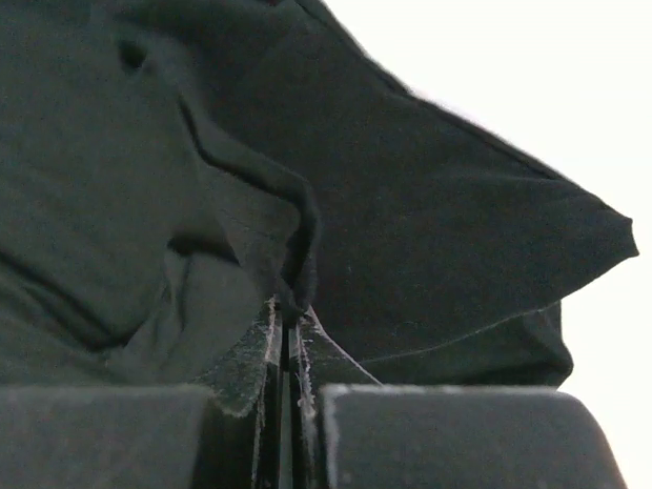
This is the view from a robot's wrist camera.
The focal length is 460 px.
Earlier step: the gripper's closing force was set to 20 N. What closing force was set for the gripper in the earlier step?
The closing force was set to 20 N.
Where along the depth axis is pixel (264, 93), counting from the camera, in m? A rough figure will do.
0.25 m
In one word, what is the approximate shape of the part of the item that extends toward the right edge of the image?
Triangular
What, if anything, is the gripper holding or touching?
The gripper is touching a raised fold of dark fabric with its fingertips.
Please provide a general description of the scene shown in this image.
A dark, wrinkled piece of fabric fills most of the view and lies over a plain white surface. Two dark gripper fingers extend in from the bottom edge, with their tips meeting the fabric at a raised fold.
